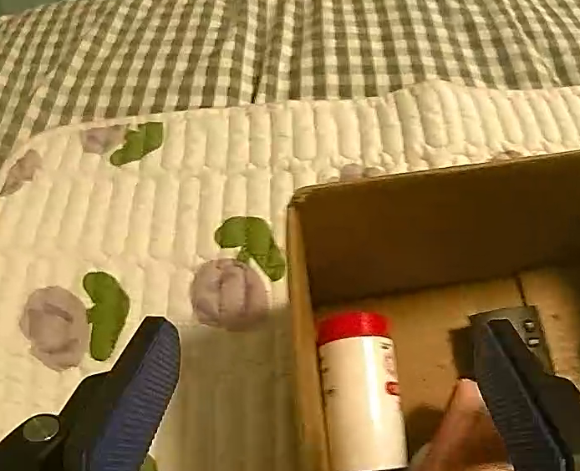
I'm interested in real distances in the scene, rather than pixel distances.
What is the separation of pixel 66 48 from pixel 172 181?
19.9 cm

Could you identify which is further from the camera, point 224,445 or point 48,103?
point 48,103

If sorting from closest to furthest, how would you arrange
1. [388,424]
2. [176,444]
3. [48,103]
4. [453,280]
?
[388,424], [176,444], [453,280], [48,103]

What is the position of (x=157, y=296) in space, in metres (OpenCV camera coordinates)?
(-0.074, 0.035, 0.281)

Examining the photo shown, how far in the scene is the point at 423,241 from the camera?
0.23 metres

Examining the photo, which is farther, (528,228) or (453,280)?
(453,280)

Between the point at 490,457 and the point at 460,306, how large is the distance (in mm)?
86

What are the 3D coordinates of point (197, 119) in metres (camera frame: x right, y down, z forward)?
(-0.065, -0.080, 0.349)

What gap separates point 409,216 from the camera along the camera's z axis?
20.6cm

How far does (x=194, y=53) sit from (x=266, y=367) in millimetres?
260

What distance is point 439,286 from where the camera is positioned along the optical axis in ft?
0.88

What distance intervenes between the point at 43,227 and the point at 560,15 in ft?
1.48

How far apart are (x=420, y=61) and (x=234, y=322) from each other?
235 millimetres

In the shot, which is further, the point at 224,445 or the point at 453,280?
the point at 453,280

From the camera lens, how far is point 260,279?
287 mm

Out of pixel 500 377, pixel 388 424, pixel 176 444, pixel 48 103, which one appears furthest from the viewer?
pixel 48 103

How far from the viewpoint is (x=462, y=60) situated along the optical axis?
36.3 centimetres

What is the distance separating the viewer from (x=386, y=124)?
0.33 meters

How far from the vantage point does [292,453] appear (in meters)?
0.24

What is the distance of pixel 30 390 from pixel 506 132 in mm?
329

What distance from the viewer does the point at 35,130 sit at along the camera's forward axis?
0.35m

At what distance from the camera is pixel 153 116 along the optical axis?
35.4cm

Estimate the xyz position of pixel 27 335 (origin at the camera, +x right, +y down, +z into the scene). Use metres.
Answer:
(-0.145, 0.057, 0.256)
